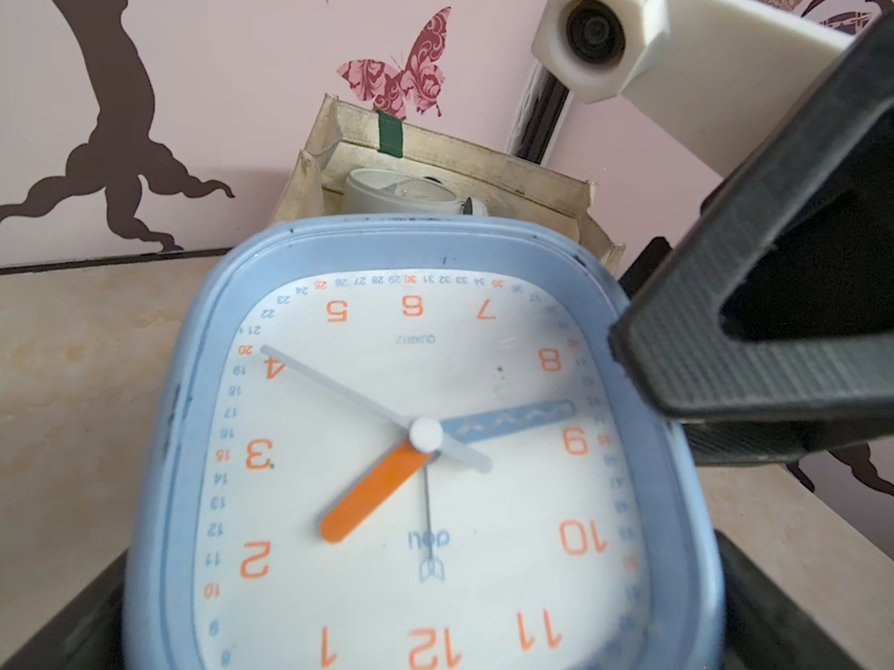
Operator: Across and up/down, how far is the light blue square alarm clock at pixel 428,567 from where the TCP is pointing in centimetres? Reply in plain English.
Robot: Move 0.2 centimeters right and 0.8 centimeters up.
